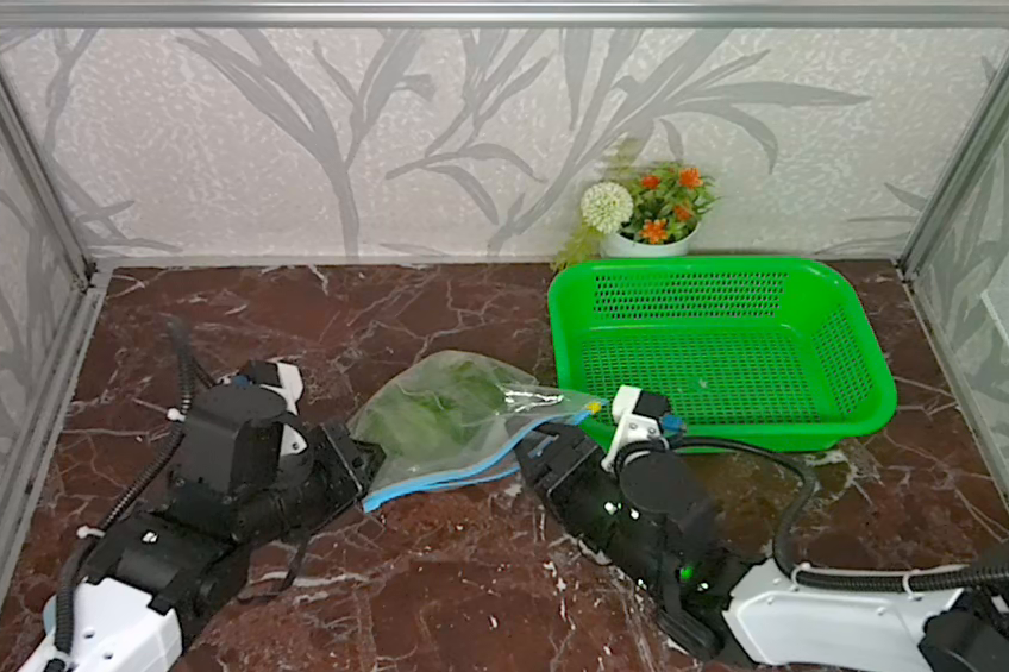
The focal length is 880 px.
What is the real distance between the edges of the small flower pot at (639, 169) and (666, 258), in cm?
11.8
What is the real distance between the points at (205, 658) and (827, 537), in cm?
67.7
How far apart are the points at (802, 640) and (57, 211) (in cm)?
102.6
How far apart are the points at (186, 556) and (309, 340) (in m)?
0.602
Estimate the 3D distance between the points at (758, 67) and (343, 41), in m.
0.493
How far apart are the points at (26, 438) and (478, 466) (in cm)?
64.5
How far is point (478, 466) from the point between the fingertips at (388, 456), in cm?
8.3
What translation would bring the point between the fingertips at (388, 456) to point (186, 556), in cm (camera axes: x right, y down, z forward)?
-10.9, 3.2, -23.3
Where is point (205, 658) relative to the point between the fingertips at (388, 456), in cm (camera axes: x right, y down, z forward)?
-19.2, 21.6, 9.4
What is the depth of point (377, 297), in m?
1.193
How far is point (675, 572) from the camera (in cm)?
66.9
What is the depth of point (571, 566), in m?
0.945
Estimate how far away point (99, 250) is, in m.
1.251
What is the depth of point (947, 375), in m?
1.136
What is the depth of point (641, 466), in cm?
68.0
